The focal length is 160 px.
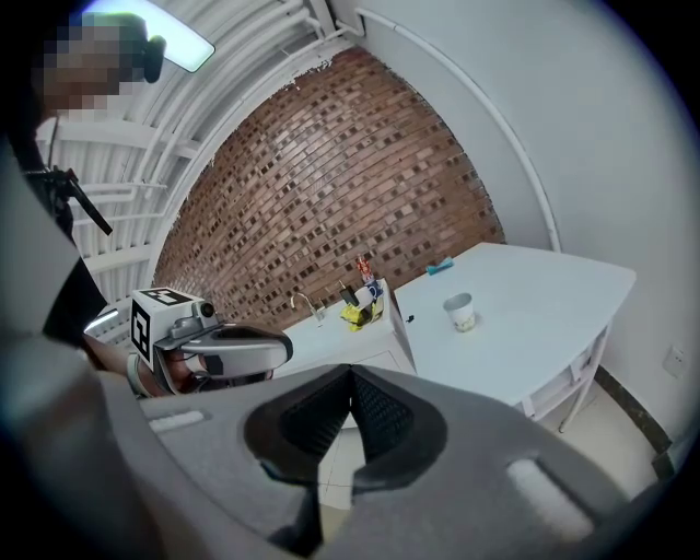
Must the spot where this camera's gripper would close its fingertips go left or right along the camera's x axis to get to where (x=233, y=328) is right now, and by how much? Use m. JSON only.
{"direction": "left", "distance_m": 0.128}

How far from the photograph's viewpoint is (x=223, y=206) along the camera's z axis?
3.569 feet

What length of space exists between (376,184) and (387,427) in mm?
1056

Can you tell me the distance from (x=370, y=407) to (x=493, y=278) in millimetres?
628

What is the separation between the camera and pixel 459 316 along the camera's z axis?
34.9 cm

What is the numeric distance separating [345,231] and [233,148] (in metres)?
1.172

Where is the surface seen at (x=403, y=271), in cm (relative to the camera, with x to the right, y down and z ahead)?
(32.3, -5.6, 100.8)

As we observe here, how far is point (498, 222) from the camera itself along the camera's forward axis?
81.4 centimetres

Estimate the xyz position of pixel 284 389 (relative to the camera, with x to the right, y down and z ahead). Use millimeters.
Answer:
(-33, 54, 71)

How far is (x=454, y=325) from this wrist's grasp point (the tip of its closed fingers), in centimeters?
39.1

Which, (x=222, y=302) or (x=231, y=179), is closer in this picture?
(x=231, y=179)

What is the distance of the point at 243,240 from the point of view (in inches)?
44.72

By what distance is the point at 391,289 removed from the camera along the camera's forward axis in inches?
41.39

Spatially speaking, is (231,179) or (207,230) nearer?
(231,179)

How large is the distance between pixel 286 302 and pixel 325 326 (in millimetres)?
432

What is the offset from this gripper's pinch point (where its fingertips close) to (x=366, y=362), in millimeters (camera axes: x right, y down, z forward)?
(75, 298, 564)

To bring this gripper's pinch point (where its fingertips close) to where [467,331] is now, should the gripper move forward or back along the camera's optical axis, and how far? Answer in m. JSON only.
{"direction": "forward", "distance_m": 0.255}

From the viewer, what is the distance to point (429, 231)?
0.915m

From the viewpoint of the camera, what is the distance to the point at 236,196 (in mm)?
1049

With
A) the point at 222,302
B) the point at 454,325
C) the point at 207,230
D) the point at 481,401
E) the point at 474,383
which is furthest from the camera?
the point at 222,302

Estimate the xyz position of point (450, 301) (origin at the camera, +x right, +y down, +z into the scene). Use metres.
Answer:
(0.261, 0.054, 0.401)

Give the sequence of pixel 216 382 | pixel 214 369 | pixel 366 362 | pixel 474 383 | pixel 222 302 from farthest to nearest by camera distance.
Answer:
pixel 222 302 → pixel 366 362 → pixel 474 383 → pixel 216 382 → pixel 214 369

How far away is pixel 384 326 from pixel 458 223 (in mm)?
787

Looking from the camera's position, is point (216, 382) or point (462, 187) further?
point (462, 187)

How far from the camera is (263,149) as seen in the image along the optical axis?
36.41 inches

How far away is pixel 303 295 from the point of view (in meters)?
1.082

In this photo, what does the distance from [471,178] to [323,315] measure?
4.286 ft
